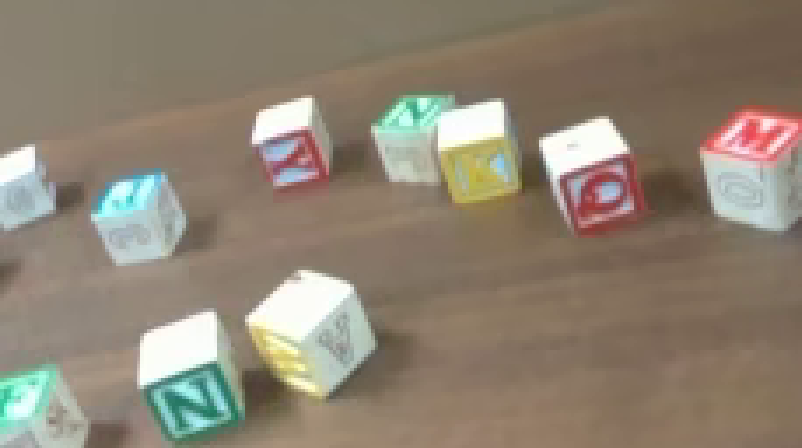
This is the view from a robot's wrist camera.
The animal cube near (x=187, y=365) has a width of 0.033 metres.
Along the camera's viewing axis, the animal cube near (x=187, y=365) is 0.399 metres out.
A string stretched from the bee-and-Y cube near (x=309, y=330) to the animal cube near (x=187, y=365) would measure 0.045 metres.
A grasp on the bee-and-Y cube near (x=309, y=330) requires a jaw opening of about 0.041 metres.
